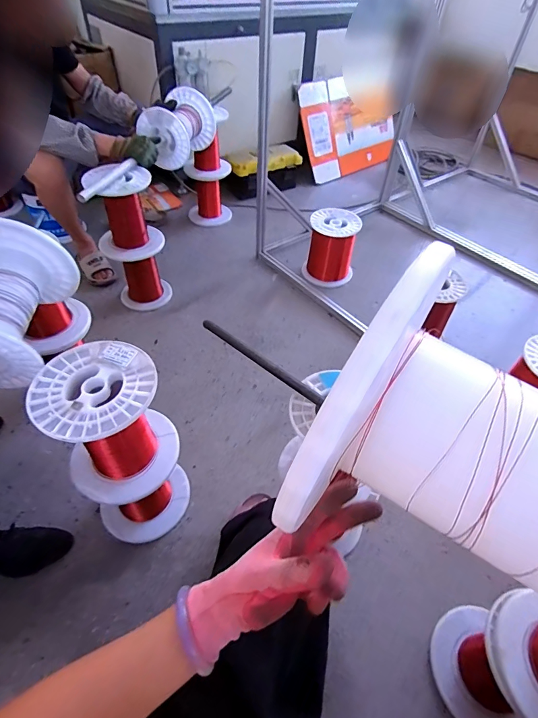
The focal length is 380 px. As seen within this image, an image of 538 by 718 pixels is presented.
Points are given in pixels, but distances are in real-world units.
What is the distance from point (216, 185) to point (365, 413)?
69.12 inches

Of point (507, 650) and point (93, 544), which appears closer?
point (507, 650)

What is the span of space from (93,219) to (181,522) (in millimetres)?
1386

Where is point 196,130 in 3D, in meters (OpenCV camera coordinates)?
(-0.276, -0.867, 1.444)

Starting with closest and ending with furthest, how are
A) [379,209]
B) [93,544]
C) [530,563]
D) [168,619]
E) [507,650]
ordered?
1. [530,563]
2. [168,619]
3. [507,650]
4. [93,544]
5. [379,209]

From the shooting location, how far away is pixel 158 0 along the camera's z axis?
1.404 m

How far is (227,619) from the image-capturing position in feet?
1.061

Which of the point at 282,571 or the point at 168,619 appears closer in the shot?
the point at 282,571

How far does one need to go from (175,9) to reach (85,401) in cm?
164.2

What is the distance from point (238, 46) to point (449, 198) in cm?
124.0

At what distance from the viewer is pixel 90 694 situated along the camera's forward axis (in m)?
0.299

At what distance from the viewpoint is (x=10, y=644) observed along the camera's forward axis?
2.506 ft

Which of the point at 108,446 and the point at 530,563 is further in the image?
the point at 108,446

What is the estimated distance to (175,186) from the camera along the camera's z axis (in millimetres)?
1955

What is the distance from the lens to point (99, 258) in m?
1.505

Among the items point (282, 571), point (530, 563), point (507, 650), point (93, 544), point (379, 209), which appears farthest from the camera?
point (379, 209)

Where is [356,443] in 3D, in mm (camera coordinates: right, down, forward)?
(51, 49, 225)

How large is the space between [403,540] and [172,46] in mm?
1943

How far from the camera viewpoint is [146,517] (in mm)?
926

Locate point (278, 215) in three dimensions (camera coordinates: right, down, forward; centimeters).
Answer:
(3.9, -62.7, 166.6)

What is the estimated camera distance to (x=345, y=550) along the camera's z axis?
34.77 inches

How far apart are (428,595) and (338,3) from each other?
2556 millimetres

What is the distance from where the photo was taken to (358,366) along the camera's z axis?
0.177 m
